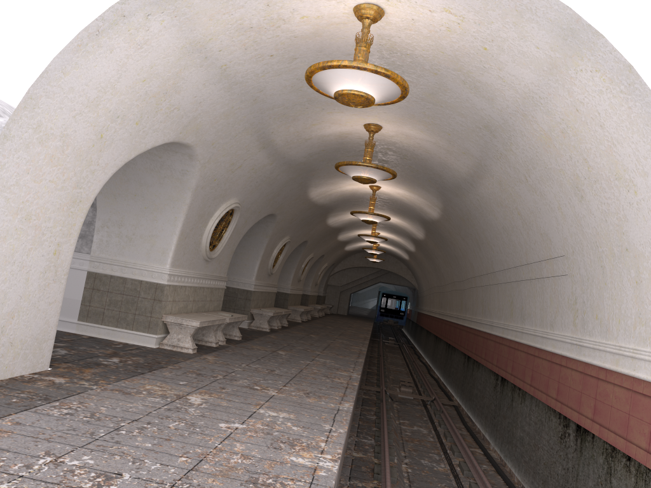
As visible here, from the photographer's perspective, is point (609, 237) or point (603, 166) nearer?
point (603, 166)

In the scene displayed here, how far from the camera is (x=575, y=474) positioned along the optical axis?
20.6ft

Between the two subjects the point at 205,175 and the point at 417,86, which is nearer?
the point at 417,86

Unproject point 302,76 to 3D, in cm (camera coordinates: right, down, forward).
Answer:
(-28, -209, 704)

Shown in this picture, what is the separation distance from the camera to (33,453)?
3459mm

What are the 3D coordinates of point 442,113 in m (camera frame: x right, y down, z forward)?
(1.57, -1.74, 7.53)

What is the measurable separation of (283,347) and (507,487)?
516 cm

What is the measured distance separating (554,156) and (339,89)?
2500 mm

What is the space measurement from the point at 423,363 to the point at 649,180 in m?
19.1

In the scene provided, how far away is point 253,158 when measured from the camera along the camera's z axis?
9.30 meters

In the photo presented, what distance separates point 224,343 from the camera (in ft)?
34.0

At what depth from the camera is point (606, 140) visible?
4904 mm

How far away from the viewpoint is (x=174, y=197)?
848cm

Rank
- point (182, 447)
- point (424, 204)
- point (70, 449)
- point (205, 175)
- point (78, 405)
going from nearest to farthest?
point (70, 449)
point (182, 447)
point (78, 405)
point (205, 175)
point (424, 204)

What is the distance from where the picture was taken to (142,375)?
6358 millimetres

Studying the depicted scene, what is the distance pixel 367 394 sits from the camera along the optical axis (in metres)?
13.6

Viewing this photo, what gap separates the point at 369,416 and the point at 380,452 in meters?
2.80

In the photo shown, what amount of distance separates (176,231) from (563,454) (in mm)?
6111

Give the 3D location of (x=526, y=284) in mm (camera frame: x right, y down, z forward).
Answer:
(3170, 636, 8883)

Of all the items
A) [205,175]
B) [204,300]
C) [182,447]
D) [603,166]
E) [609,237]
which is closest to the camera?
[182,447]

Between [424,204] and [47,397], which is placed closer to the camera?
[47,397]

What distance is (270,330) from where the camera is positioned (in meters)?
14.9

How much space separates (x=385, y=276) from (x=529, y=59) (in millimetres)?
30423
